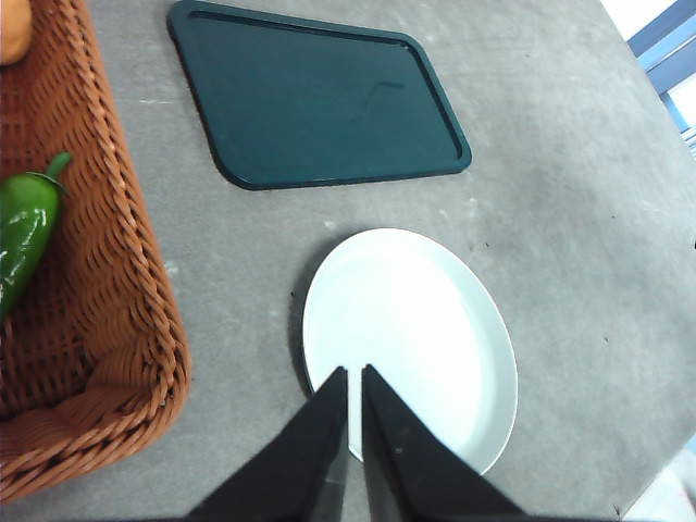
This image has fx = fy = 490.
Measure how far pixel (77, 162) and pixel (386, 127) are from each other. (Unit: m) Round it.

0.27 m

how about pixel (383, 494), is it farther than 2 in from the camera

yes

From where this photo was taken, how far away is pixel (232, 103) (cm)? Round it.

37 cm

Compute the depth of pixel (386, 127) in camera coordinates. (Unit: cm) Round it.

45 cm

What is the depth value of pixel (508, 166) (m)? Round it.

0.54 m

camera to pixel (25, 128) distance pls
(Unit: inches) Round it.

11 in

